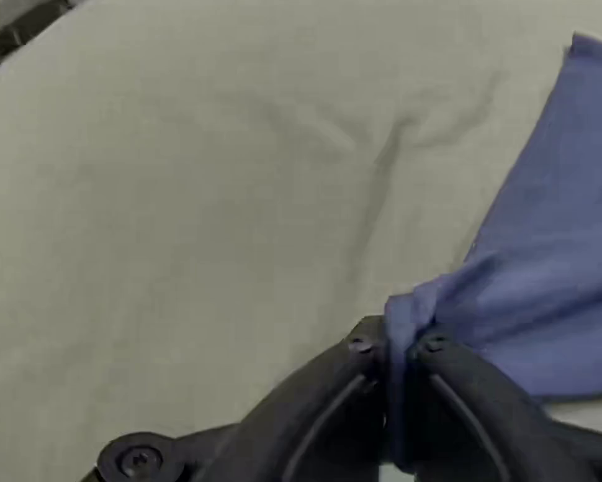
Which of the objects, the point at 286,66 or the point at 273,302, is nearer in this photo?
the point at 273,302

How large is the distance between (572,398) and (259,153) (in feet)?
0.813

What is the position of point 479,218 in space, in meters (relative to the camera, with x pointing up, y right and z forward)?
(0.010, 0.102, 0.186)

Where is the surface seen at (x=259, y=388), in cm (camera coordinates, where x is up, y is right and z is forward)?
(-7.2, -2.3, 16.6)

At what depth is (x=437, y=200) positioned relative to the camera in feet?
0.654

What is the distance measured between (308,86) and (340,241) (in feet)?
0.525

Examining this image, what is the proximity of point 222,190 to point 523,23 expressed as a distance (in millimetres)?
408

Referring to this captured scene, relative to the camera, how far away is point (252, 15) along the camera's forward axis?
1.315ft

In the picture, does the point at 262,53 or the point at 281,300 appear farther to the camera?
the point at 262,53

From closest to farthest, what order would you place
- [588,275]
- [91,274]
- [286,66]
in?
[588,275] < [91,274] < [286,66]

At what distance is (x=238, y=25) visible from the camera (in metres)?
0.388

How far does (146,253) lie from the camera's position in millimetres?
220

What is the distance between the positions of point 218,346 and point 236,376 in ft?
0.062

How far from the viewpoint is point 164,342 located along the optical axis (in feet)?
0.615

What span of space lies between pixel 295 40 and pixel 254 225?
23.8cm

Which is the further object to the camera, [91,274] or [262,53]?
[262,53]

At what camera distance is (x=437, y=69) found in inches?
10.80

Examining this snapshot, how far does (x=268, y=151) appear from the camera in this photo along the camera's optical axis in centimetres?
24.8

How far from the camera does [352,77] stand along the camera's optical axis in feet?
0.934

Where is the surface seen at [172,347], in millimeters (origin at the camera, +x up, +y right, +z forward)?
(-59, -71, 185)

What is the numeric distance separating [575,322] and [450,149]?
14.0 cm

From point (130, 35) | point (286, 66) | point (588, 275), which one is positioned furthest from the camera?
point (130, 35)

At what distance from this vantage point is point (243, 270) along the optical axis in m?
0.201
